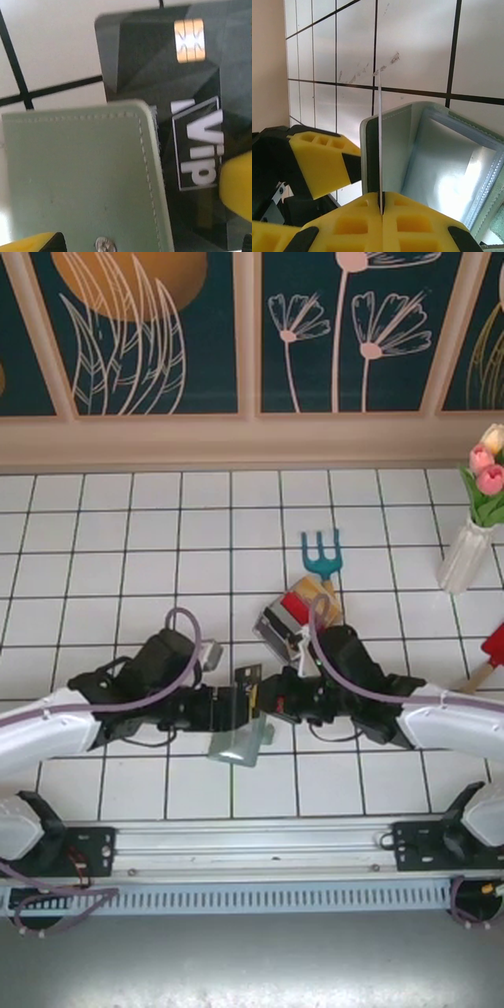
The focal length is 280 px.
**What vertical jog, in the gripper's frame, puts the fingertips in line with the black credit card at <209, 93>? Use a full sentence.**
Seen from the wrist camera, the black credit card at <209, 93> sits off the gripper axis vertically, at 48mm up.

**Where does the black credit card at <209, 93> sit, left or right, with respect to the gripper? Use a full sentence.**
Relative to my fingers, the black credit card at <209, 93> is on my right.

**What is the forward (approach-axis) distance from the jaw tips to the black credit card at <209, 93>? Use a full sentence.**
Moving straight along its axis, the tool tip reaches the level of the black credit card at <209, 93> after 15mm.

